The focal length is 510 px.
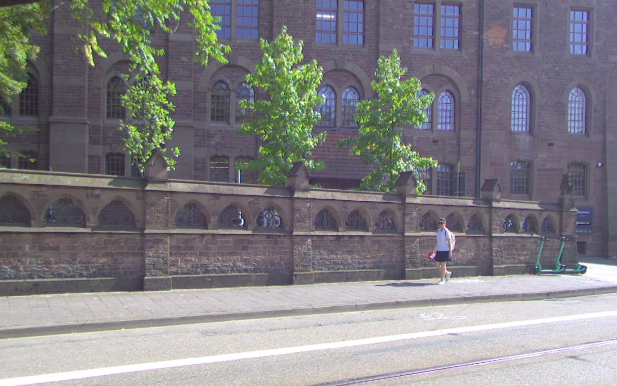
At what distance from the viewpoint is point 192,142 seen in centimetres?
2434

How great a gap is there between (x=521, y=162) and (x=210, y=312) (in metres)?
22.6

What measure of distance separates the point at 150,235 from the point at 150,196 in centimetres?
78

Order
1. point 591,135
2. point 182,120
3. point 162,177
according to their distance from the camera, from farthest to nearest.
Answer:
point 591,135 > point 182,120 > point 162,177

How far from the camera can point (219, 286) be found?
10.7 metres

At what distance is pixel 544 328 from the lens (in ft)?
25.3

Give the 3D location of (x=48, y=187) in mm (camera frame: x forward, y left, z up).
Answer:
(9443, 4919, 107)

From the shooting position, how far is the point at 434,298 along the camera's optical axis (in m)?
11.0

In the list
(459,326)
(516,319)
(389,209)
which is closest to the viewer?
(459,326)

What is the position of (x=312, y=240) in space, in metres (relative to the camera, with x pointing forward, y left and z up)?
(12.52, -0.09, -1.13)

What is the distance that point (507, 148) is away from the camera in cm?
2640

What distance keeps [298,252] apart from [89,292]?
486 cm

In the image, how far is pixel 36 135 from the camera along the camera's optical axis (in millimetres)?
23504

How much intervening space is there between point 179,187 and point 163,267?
1.68 metres

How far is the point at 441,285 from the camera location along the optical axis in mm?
12262

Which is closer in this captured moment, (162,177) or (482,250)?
(162,177)

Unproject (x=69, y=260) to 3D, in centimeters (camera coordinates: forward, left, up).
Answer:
(954, 460, -123)

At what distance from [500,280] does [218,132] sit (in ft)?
50.3

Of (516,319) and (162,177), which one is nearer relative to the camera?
(516,319)

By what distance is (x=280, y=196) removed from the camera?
12119 mm

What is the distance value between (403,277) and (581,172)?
18.1m

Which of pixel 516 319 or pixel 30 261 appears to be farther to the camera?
pixel 30 261

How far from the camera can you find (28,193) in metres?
9.25
